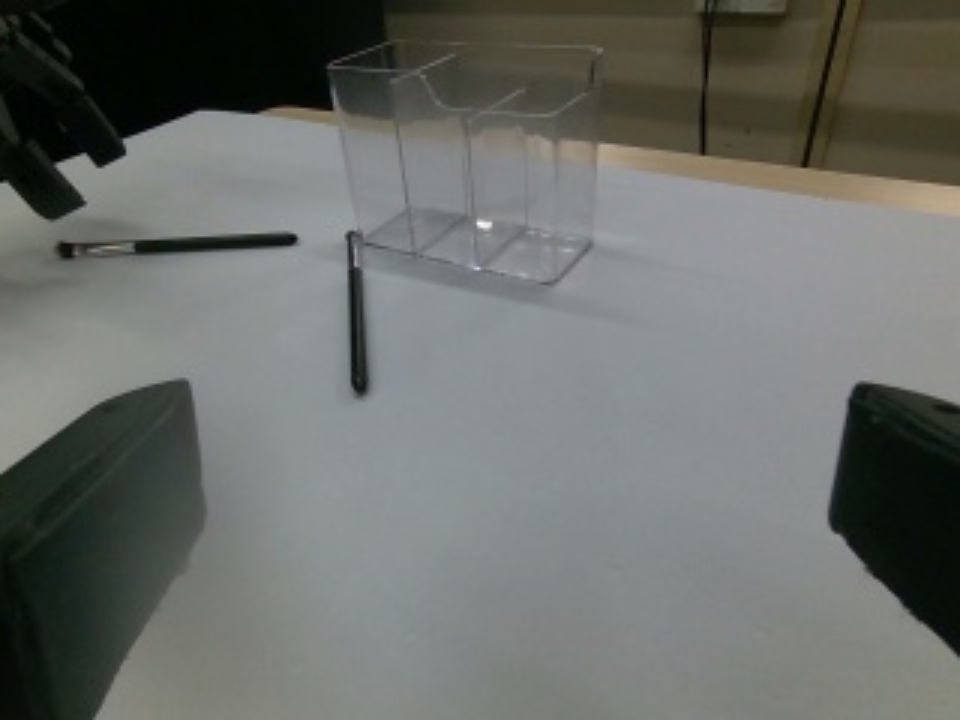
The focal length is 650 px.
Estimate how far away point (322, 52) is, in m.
1.237
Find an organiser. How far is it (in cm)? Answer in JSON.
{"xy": [466, 118], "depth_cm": 29.7}
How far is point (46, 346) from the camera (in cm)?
32.1
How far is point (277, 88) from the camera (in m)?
1.160
